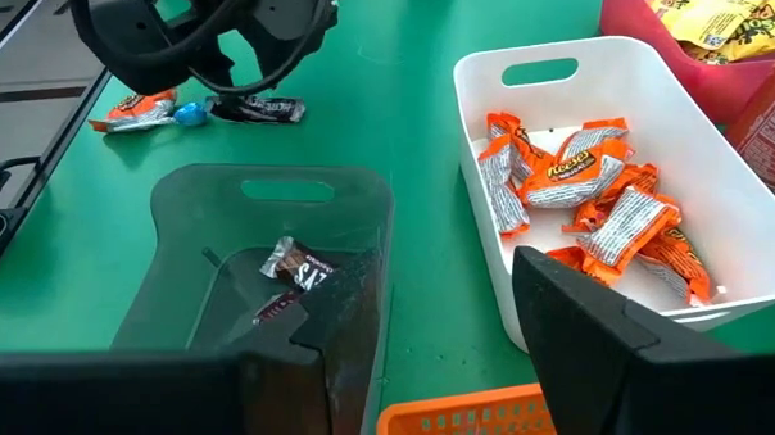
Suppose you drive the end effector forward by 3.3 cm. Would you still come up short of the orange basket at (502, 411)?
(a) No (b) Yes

(b)

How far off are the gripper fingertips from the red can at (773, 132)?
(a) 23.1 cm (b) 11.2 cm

(a)

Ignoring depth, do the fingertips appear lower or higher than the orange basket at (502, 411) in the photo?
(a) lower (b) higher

(b)

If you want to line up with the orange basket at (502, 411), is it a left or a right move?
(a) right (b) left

(a)

